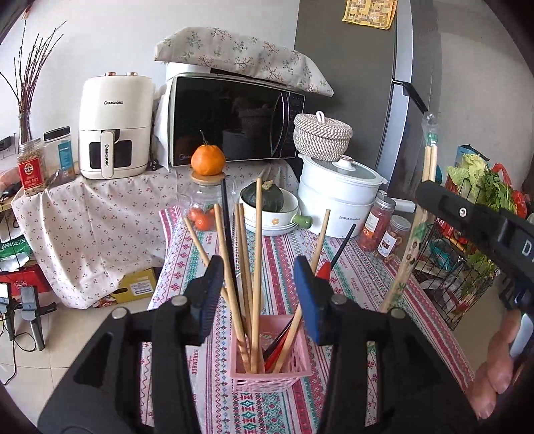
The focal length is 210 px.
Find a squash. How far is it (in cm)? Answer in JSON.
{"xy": [208, 160], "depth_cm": 43.0}
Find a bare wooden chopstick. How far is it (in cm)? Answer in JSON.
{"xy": [293, 329], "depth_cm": 18.5}
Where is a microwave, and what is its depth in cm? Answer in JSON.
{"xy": [242, 115], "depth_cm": 55.3}
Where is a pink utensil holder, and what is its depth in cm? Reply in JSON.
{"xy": [297, 367], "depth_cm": 16.6}
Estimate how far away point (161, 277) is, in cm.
33.9
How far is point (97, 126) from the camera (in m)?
0.373
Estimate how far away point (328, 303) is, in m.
0.073
